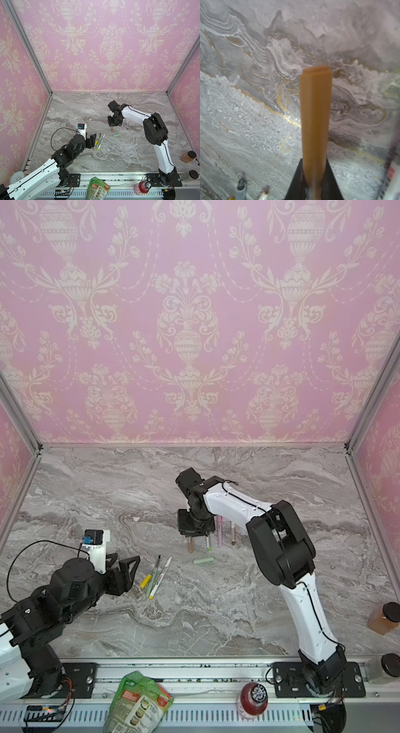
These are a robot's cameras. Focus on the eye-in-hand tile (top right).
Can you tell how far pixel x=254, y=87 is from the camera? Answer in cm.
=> 10.2 cm
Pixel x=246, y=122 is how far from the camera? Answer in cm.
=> 12.0 cm
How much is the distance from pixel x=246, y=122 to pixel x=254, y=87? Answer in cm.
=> 3.7 cm
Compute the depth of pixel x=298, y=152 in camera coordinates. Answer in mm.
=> 109 mm
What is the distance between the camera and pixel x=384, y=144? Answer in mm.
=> 77 mm
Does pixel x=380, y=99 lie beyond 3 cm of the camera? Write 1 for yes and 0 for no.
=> 1
